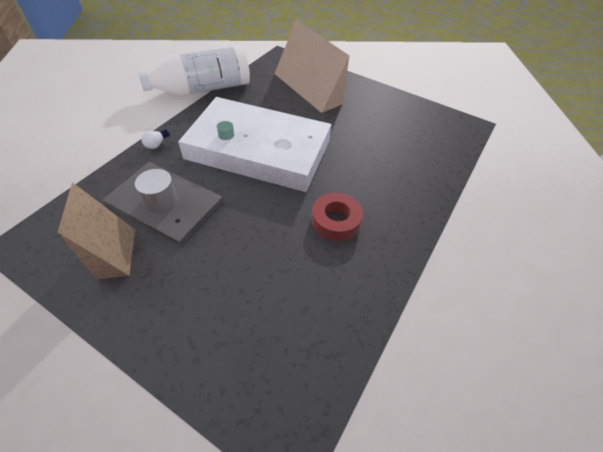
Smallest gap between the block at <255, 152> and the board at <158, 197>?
35 millimetres

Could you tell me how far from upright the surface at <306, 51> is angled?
28°

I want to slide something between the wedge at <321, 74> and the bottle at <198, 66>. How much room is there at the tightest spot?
57 millimetres

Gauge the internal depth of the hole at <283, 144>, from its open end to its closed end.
6 millimetres

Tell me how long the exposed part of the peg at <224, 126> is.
15 millimetres

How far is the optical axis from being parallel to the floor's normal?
38°

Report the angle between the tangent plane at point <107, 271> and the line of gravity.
0°

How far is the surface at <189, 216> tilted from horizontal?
0°

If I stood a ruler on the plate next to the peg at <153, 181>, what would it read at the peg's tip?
35 millimetres

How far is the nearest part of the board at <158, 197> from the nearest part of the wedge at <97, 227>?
10 millimetres

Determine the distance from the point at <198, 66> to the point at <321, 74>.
196 millimetres

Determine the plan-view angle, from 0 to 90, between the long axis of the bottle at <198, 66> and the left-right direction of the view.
21°

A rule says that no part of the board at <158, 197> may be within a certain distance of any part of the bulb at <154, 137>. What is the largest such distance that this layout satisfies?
29 millimetres

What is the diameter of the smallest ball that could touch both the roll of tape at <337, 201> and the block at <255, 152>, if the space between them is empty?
30 millimetres

